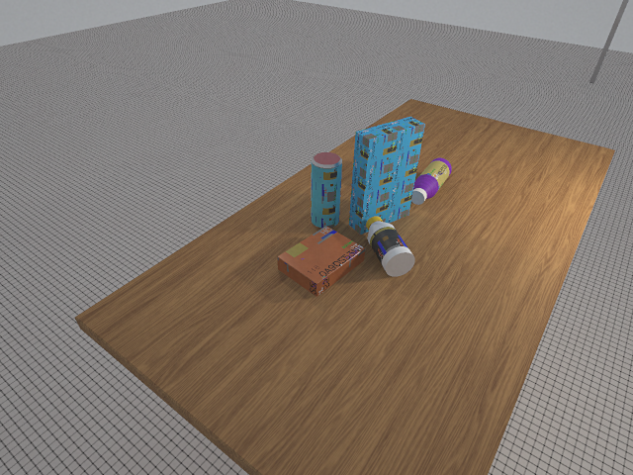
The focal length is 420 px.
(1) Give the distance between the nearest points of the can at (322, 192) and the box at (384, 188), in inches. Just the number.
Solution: 0.7
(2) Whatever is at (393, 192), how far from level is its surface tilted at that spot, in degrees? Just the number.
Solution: 90
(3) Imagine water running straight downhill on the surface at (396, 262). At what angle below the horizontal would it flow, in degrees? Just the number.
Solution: 89
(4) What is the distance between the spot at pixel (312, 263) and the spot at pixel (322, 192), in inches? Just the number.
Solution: 5.4
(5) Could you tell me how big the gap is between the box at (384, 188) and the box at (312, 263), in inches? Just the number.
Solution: 2.0
